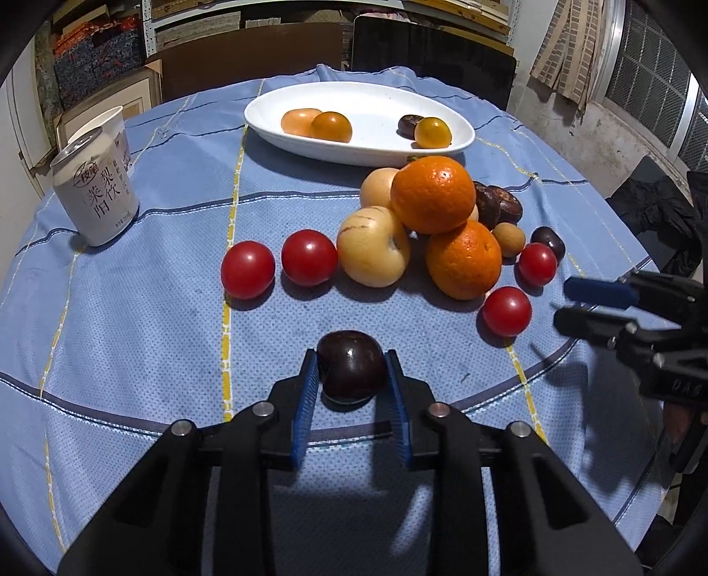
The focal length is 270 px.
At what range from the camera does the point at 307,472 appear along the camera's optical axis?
99 mm

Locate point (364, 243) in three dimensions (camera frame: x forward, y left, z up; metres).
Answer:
(0.131, -0.007, 0.023)

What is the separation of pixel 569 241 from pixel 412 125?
0.21 meters

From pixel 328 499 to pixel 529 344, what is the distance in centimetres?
14.4

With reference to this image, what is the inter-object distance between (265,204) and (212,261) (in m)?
0.06

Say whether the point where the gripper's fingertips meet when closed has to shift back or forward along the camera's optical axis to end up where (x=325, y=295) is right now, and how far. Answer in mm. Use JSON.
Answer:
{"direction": "forward", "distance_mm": 20}

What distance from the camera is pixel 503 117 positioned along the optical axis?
1.297 ft

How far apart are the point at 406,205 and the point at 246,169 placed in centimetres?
16.5

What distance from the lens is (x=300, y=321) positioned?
14.2cm

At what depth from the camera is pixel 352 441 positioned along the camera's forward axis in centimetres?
10.9

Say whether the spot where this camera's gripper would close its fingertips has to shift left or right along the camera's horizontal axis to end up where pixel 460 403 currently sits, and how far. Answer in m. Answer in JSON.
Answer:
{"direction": "right", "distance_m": 0.056}

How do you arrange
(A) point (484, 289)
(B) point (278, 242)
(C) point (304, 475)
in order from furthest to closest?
(B) point (278, 242)
(A) point (484, 289)
(C) point (304, 475)

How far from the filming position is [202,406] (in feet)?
0.36

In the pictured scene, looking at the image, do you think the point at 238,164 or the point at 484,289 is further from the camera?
the point at 238,164

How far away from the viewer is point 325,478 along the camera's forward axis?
0.10 metres

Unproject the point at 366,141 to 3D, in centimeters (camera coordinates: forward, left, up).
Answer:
(25.1, -1.7, 15.6)

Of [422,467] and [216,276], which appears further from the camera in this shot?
[216,276]

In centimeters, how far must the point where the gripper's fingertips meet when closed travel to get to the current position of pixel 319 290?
4.5

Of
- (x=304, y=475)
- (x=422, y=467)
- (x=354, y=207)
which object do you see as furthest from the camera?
(x=354, y=207)

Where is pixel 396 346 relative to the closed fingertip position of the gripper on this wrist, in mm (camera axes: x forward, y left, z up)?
(7, -24, 7)

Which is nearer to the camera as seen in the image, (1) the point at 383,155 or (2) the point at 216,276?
(2) the point at 216,276

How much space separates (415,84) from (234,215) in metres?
0.55

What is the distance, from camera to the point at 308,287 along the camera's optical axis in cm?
15.4

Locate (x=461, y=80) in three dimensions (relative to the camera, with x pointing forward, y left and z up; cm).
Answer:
(102.0, -58.6, 111.0)

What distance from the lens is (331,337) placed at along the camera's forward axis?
11.3cm

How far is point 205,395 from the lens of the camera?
0.11m

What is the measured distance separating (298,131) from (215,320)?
0.615 ft
